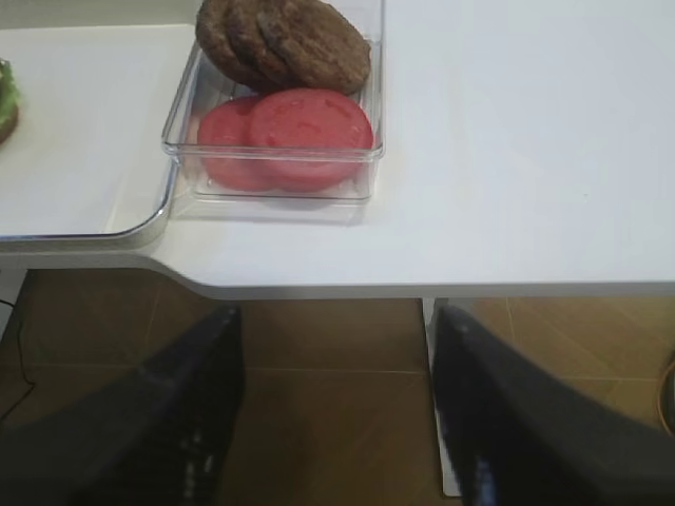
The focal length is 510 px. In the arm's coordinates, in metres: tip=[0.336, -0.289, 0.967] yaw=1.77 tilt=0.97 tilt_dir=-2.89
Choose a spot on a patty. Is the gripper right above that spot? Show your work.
Patty: at (320, 44)
Spot straight below the gripper: (358, 465)
Offset right in the picture ~ -0.022 m
Offset up in the picture ~ 0.281 m
Picture right, in the arm's axes = (cos(yaw), sin(yaw)) = (cos(1.77), sin(1.77)) = (-0.198, 0.980)
Picture up, in the arm's axes = (-sin(yaw), cos(yaw)) = (-0.980, -0.198)
Move = offset right * picture right + offset up * picture up = -0.022 * (-0.198, 0.980) + 0.281 * (-0.980, -0.198) = (-0.271, -0.077) m
New position = tip + move = (0.336, -0.289) + (-0.271, -0.077) = (0.065, -0.366) m
Distance to move = sqrt((-0.271)**2 + (-0.077)**2) = 0.282 m
Lined up (within 0.02 m)? 0.282 >= 0.02, so no
